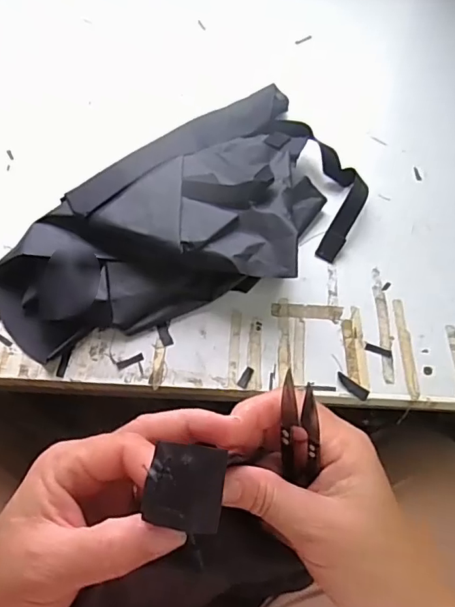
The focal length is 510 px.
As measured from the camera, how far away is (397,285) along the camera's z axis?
517 millimetres

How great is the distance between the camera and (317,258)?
20.80 inches

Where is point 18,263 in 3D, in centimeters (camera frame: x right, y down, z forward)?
(-20.7, -4.0, 49.5)

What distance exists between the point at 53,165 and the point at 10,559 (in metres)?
0.47

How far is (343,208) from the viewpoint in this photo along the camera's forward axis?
1.733 ft

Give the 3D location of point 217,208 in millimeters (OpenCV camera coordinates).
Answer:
(-10, -91, 485)

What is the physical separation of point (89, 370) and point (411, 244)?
1.151 ft

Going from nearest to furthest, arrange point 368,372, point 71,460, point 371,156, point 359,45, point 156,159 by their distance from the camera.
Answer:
point 71,460 → point 368,372 → point 156,159 → point 371,156 → point 359,45

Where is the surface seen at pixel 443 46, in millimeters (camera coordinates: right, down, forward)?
(292, -348, 698)

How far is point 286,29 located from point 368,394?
0.53 metres

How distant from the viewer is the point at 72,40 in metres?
0.69

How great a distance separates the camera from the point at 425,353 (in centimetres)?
48.2

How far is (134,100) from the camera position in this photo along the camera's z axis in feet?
2.12

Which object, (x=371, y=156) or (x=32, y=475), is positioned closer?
(x=32, y=475)

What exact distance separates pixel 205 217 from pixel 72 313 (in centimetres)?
15.3

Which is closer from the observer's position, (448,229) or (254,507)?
(254,507)

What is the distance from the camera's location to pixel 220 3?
73.3 centimetres

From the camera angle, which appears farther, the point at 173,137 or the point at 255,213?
the point at 173,137

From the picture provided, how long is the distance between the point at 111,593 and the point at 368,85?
2.095 ft

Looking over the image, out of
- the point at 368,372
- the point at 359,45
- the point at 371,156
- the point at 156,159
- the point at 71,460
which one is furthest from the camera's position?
the point at 359,45

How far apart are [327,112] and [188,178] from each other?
0.782 ft

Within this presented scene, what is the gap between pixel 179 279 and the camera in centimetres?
50.2

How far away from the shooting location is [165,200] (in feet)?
1.60
